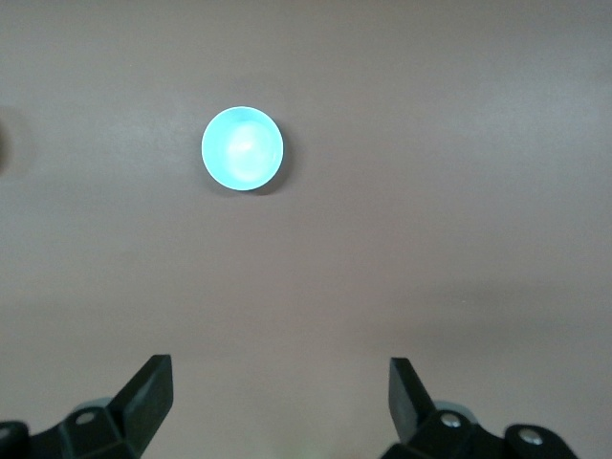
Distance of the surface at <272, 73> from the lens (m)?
0.561
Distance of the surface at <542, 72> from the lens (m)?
0.544
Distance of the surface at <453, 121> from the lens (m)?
0.557
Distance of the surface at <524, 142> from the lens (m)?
0.555
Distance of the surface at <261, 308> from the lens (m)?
0.599
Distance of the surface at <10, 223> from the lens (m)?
0.602
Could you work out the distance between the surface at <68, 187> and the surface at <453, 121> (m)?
0.616
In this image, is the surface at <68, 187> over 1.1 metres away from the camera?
Nope.
